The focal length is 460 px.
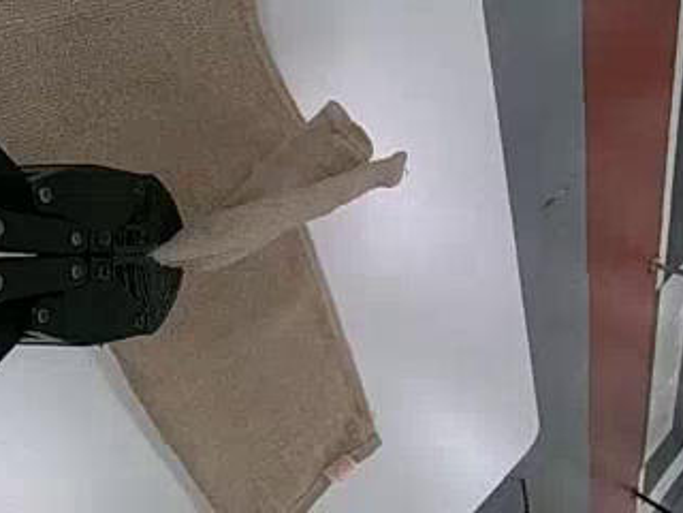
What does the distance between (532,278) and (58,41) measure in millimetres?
2212

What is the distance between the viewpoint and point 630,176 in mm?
2428

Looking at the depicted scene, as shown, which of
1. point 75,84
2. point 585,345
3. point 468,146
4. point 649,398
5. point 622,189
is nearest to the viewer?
point 75,84

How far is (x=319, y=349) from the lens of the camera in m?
0.410

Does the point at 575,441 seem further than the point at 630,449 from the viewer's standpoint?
No

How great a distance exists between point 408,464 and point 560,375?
2458 millimetres

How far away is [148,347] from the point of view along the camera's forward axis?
12.36 inches

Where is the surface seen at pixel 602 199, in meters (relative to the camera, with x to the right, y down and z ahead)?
(1.324, -0.286, 2.330)

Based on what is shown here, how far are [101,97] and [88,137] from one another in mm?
24

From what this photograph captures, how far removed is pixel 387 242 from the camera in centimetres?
42.6

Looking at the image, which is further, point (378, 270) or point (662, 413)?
point (662, 413)

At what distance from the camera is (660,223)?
2831 mm

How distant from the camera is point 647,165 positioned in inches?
98.64

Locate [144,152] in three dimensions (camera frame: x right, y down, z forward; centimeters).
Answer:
(-12.2, -6.4, 28.5)

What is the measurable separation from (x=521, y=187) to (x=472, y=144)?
160.0cm

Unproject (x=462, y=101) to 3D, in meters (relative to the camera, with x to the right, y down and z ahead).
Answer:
(0.112, -0.143, 0.427)

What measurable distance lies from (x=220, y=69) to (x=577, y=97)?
2.052m

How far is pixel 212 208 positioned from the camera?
31.7 centimetres

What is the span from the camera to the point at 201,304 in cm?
32.9

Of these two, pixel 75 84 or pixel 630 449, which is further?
pixel 630 449

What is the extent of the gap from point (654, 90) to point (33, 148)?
280.7 cm

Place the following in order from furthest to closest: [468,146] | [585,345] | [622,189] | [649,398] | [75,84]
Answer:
[649,398] → [585,345] → [622,189] → [468,146] → [75,84]

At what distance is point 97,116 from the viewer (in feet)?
0.867
